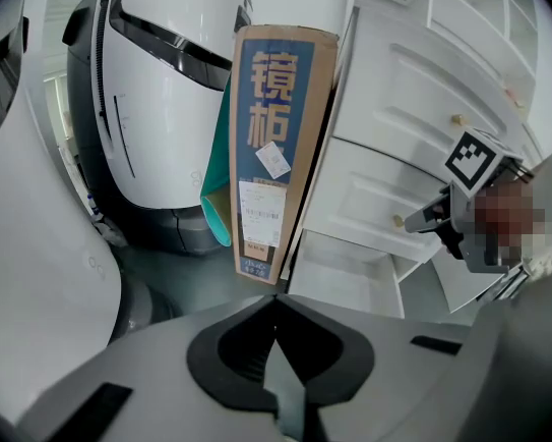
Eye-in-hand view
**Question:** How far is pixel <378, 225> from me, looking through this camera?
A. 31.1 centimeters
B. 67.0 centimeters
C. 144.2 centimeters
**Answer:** A

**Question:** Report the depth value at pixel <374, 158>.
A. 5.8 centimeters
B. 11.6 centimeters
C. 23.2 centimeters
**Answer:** C

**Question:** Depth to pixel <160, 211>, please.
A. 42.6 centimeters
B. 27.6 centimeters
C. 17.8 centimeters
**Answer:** A

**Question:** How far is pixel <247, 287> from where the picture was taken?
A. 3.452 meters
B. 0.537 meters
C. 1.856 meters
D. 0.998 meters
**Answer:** B

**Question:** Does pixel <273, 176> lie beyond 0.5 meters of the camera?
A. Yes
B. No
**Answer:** B

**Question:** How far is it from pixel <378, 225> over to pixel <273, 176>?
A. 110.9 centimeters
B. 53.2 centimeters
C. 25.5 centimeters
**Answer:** C

